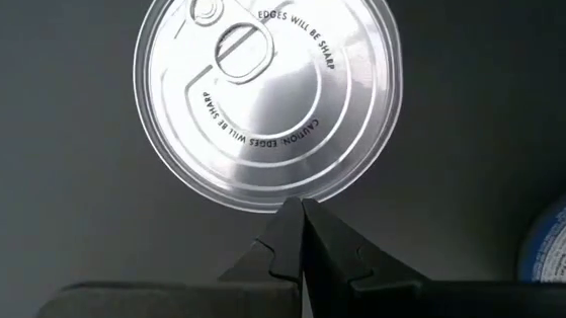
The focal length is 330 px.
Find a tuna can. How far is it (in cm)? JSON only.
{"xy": [268, 91], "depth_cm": 12.9}
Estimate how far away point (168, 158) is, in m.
0.133
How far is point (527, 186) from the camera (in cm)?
13.0
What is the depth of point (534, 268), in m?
0.128
